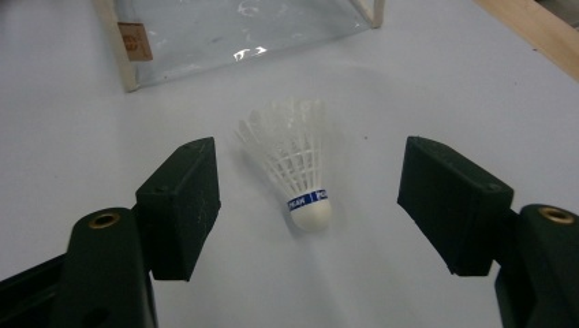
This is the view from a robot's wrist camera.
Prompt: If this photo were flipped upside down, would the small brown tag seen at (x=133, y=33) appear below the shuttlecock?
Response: Yes

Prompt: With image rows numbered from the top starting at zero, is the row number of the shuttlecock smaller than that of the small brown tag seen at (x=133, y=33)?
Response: No

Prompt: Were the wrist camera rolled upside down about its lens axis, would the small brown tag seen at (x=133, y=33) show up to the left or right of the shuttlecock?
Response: Right

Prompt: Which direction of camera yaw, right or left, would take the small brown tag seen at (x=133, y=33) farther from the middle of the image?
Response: Right

